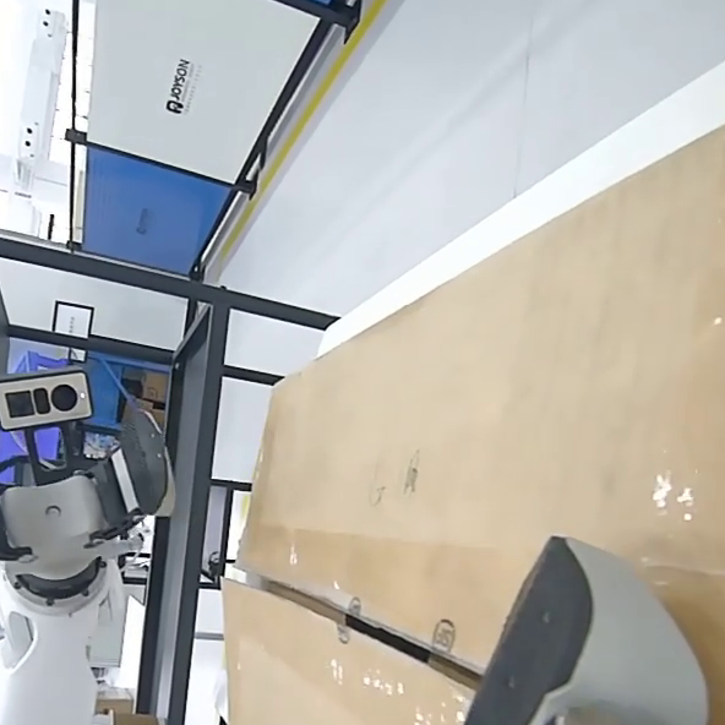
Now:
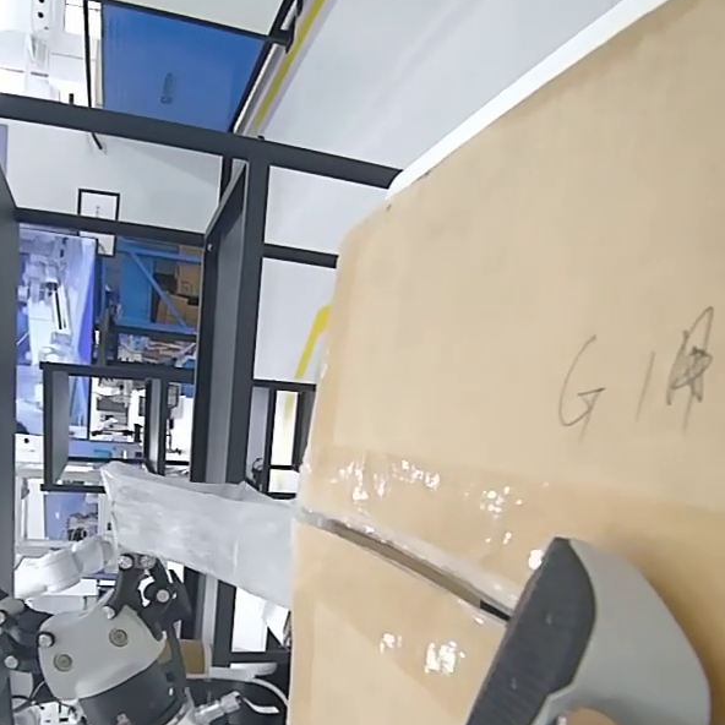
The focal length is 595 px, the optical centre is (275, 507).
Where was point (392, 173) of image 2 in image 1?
[328, 320]
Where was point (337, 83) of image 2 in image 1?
[294, 224]
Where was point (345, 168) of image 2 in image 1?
[292, 313]
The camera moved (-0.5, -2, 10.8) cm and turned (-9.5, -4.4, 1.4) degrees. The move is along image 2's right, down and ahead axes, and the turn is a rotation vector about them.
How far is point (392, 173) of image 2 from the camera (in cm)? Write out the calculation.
Match in image 1: (328, 320)
Lens distortion: too large to triangulate
Depth by eye ≈ 67.9 cm
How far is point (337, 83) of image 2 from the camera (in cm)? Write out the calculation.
Match in image 1: (294, 224)
Lens distortion: too large to triangulate
Depth by eye ≈ 221.8 cm
